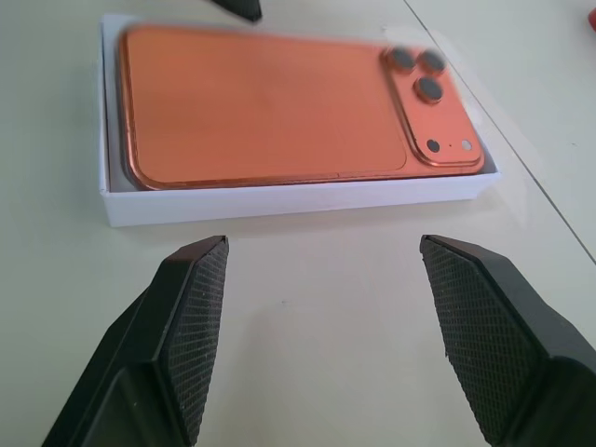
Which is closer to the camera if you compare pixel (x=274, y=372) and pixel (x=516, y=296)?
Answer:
pixel (x=516, y=296)
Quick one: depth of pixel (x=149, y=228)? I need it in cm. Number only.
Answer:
15.7
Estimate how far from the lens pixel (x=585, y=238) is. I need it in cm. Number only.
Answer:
22.7
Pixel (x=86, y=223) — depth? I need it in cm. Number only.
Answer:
15.1
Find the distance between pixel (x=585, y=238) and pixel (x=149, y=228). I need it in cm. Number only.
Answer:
25.5
